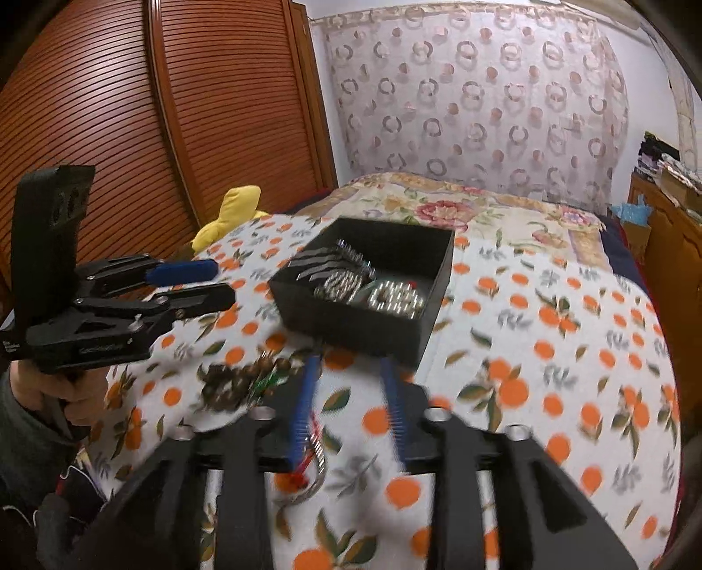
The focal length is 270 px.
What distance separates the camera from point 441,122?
159.6 centimetres

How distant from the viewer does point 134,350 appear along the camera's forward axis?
0.100m

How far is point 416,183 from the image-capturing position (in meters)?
1.287

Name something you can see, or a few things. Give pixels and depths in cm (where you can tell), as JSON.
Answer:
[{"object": "black open box", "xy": [421, 325], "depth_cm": 16.7}, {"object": "brown wooden bead bracelet", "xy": [237, 379]}]

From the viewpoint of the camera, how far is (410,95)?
1558mm

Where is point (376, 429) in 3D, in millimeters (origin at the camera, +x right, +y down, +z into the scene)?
(18, 90, 166)

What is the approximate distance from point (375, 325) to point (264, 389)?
96 mm

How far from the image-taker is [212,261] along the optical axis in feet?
0.643

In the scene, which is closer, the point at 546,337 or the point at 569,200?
the point at 546,337

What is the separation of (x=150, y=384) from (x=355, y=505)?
0.230 m

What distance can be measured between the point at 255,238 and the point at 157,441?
34.3 centimetres

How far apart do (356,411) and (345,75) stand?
2363 mm

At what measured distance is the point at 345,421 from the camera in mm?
174

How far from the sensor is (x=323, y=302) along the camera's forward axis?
0.193m

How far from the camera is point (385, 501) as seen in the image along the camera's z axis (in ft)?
0.415

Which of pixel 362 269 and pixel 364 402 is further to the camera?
pixel 362 269

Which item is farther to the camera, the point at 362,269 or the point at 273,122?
the point at 273,122

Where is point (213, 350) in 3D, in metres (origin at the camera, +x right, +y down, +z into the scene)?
(-0.137, 0.054, 0.243)
